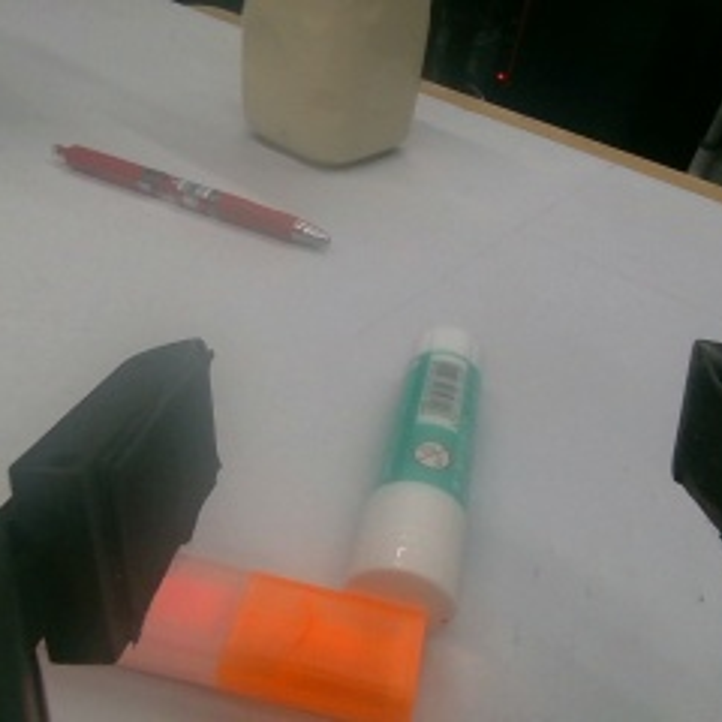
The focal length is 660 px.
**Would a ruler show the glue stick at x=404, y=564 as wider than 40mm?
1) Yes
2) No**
2

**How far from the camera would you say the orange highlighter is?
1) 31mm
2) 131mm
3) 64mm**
2

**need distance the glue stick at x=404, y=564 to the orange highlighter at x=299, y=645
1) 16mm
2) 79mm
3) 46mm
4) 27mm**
4

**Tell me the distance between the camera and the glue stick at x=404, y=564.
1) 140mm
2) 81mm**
1

